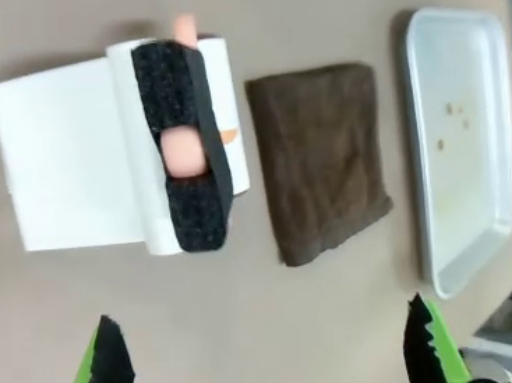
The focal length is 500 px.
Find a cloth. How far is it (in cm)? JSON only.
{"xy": [313, 116], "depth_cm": 44.3}
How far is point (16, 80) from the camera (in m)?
0.262
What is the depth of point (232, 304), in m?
0.402
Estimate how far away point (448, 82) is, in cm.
62.8
